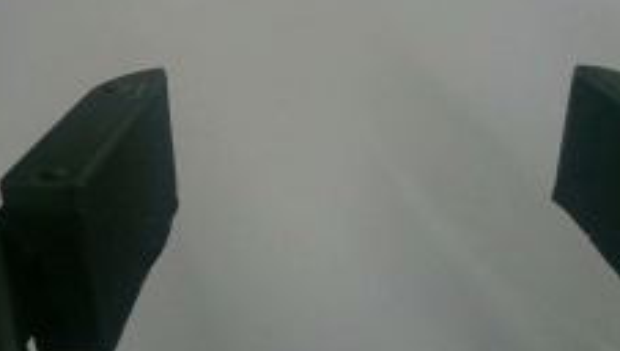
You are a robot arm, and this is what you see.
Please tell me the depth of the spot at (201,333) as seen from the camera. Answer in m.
Around 0.184 meters
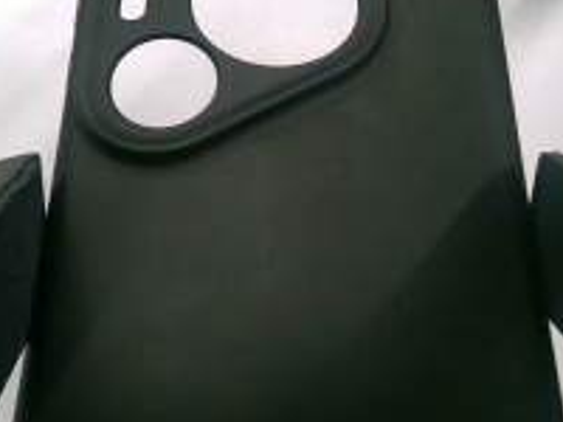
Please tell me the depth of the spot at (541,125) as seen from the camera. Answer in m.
Around 0.230 meters
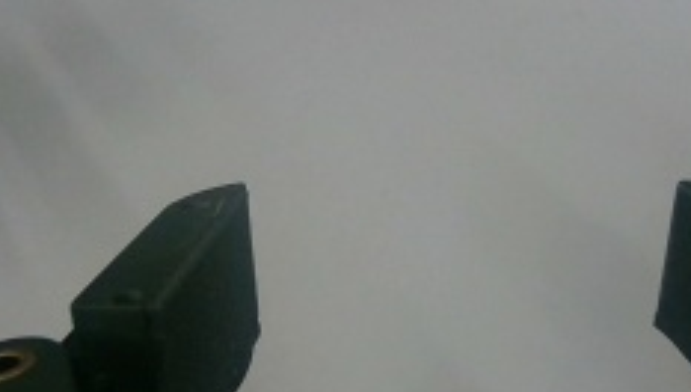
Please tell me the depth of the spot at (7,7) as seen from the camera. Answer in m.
Around 0.418 meters
